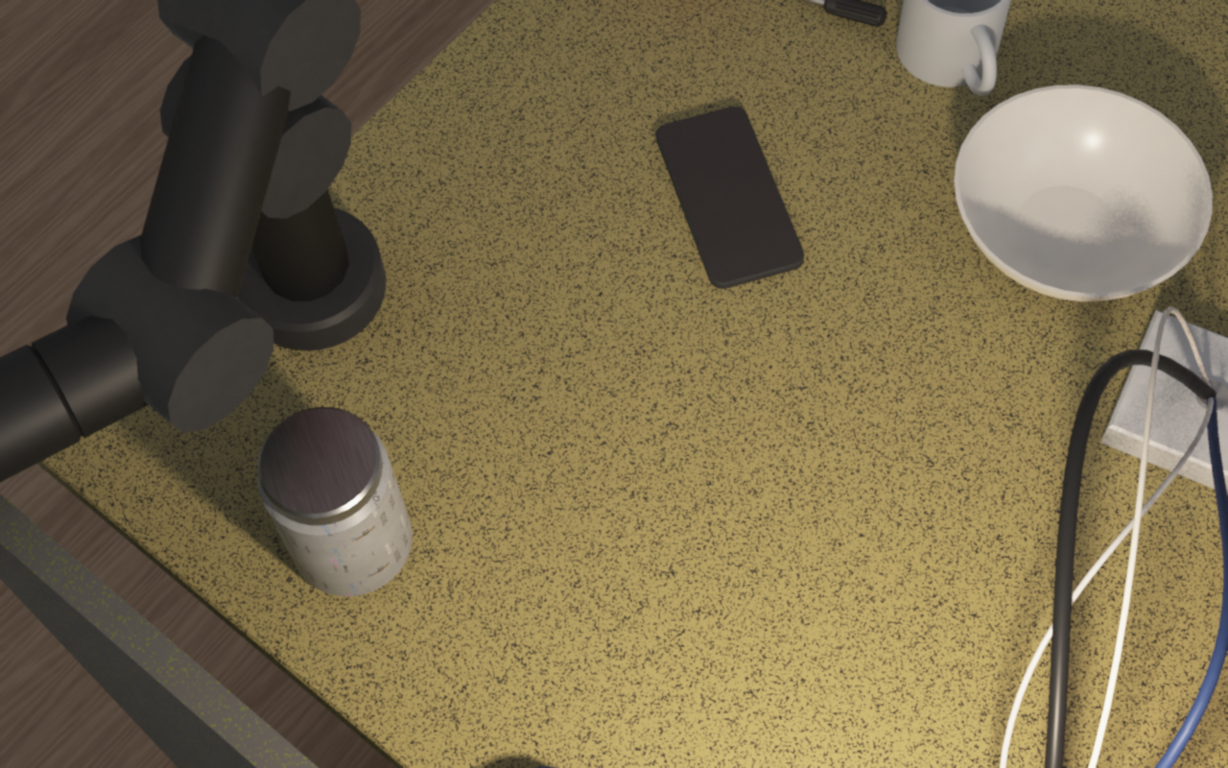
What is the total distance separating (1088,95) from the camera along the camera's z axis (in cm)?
123.8

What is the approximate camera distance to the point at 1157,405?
1.151 metres

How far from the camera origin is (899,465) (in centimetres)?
116.6

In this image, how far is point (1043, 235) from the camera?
124.1cm

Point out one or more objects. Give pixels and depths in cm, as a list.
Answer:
- phone (729, 198): 125.9 cm
- jar (335, 500): 102.6 cm

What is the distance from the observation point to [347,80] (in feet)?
7.883

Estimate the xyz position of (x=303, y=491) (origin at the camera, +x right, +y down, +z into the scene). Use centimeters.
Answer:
(-18.3, 6.3, 102.9)

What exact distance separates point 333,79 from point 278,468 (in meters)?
0.232

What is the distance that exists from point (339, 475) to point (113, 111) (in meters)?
1.515

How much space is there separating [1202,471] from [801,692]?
0.991 feet

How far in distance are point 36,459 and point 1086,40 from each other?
32.51 inches

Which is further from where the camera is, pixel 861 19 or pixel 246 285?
pixel 861 19

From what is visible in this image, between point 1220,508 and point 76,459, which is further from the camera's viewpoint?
point 76,459

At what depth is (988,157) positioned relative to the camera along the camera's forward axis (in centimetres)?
124.3

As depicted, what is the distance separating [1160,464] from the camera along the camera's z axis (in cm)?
115.5

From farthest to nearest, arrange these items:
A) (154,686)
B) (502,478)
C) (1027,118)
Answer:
(1027,118) → (502,478) → (154,686)

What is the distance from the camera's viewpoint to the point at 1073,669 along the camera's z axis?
109.7 centimetres

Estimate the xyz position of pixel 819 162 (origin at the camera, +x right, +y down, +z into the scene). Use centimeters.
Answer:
(15.1, -16.2, 128.0)
